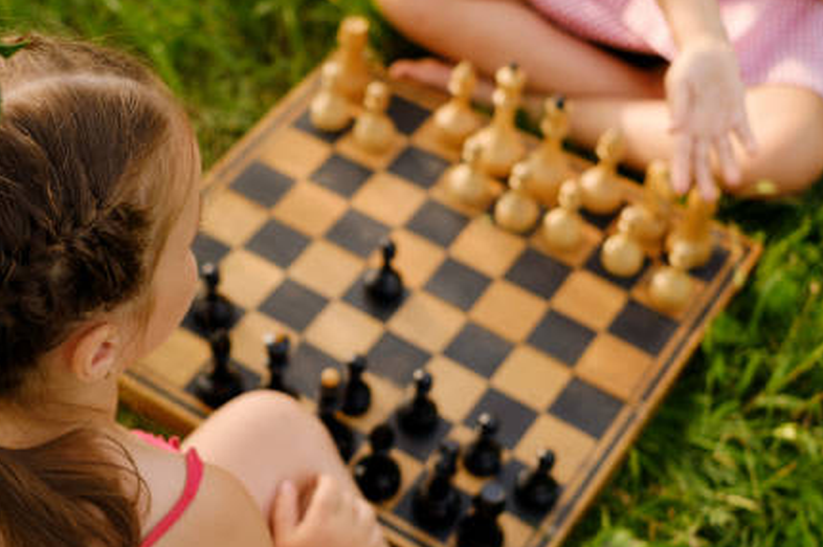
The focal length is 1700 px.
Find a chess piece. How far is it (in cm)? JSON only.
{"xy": [504, 125], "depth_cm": 107.9}
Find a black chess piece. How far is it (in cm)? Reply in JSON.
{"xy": [439, 490], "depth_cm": 94.7}
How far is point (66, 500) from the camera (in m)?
0.739
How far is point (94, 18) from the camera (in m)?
1.254
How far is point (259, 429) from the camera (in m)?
0.906
